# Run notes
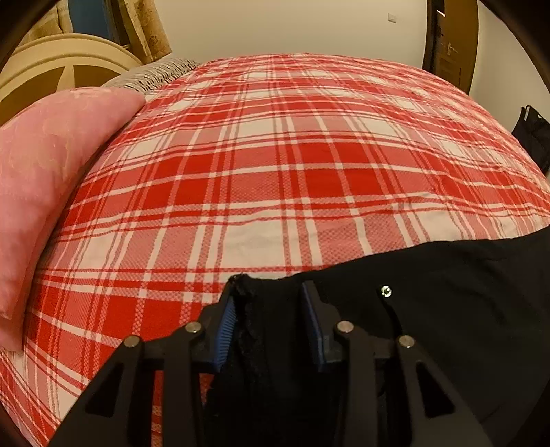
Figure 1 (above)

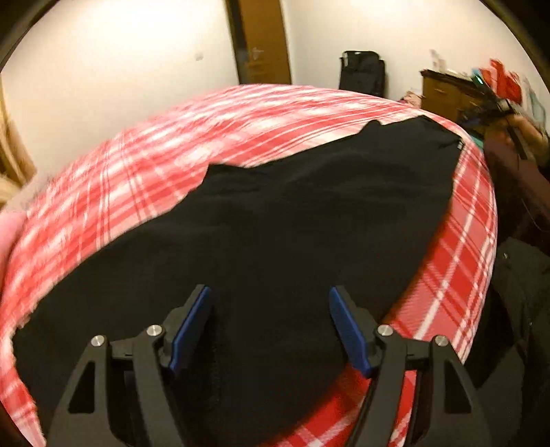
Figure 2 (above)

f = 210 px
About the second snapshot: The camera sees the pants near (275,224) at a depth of 166 millimetres.
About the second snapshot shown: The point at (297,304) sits 121 millimetres from the camera.
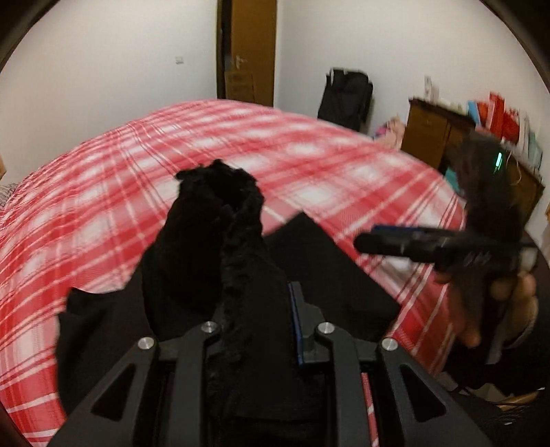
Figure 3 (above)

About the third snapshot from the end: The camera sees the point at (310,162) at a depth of 193 millimetres.
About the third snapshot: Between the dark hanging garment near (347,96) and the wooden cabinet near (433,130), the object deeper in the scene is the dark hanging garment.
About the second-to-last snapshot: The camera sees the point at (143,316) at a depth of 120 millimetres.
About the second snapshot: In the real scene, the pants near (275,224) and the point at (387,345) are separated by 122 millimetres, point to point.
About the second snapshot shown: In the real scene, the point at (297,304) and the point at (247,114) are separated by 516 millimetres, point to point.
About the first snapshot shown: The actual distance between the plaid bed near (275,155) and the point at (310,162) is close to 37 millimetres.
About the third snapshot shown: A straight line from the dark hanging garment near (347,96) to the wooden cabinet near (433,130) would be 1019 millimetres long.
